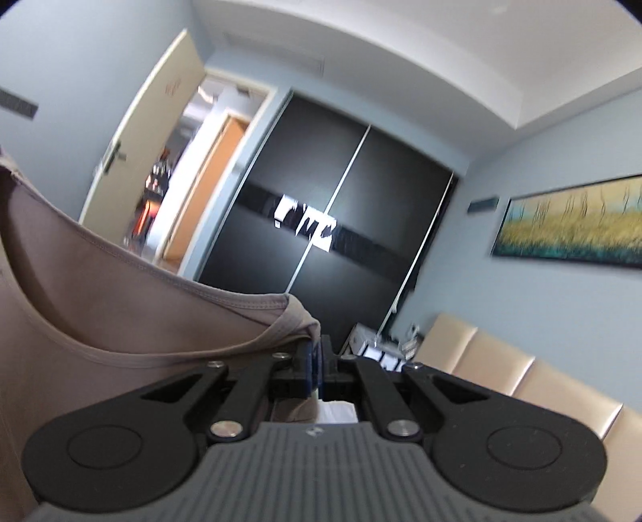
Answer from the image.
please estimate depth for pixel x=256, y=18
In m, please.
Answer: It's 1.676 m away.
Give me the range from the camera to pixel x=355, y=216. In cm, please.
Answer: 240.2 cm or so.
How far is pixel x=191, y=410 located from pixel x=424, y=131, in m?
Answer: The distance is about 2.779 m.
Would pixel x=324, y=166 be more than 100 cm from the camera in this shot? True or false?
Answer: True.
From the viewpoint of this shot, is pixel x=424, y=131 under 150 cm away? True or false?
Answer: False.
